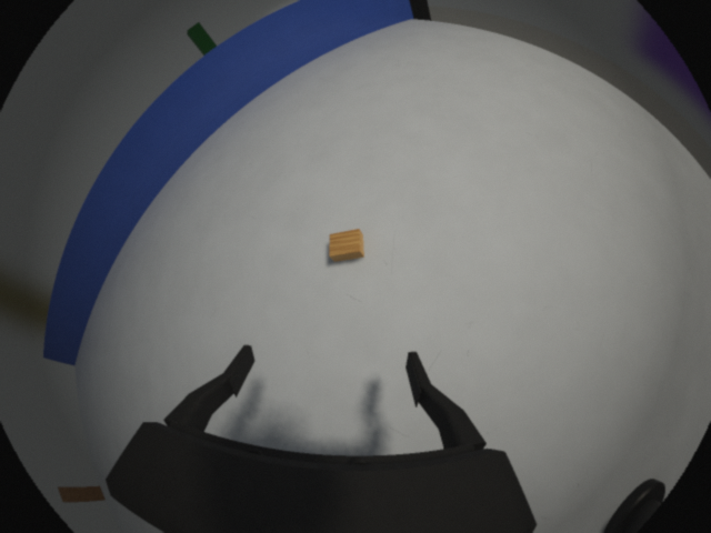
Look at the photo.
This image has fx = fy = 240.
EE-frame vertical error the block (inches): up by 1.6
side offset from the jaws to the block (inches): right by 0.3
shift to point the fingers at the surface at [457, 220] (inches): right by 4.4, then up by 2.6
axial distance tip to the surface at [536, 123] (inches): 6.3
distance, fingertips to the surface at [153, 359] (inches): 14.4
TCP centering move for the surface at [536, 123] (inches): right by 10.2, then up by 8.1
